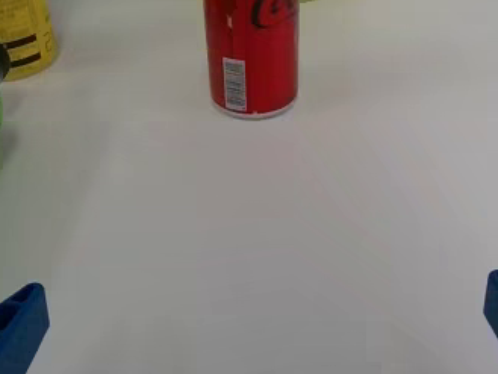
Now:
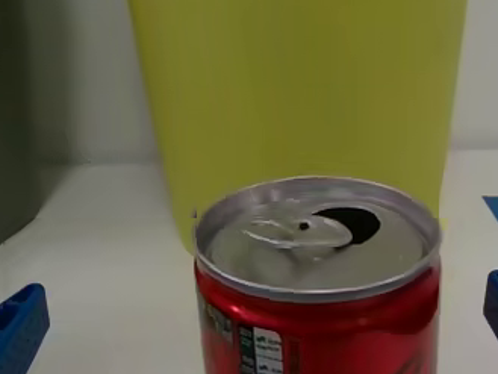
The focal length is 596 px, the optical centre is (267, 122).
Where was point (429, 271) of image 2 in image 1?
out of view
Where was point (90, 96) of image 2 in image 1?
out of view
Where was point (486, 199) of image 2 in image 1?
out of view
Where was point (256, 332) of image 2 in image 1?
out of view
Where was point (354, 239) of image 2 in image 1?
out of view
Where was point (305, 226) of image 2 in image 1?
out of view
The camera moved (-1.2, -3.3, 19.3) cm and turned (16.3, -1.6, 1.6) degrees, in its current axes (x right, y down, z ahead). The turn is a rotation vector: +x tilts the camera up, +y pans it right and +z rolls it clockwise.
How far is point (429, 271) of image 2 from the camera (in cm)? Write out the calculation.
Same point in image 1: out of view, so can't triangulate
Depth by eye: about 11.5 cm
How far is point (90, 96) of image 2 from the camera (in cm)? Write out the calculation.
Same point in image 1: out of view, so can't triangulate
Depth by eye: about 44.3 cm
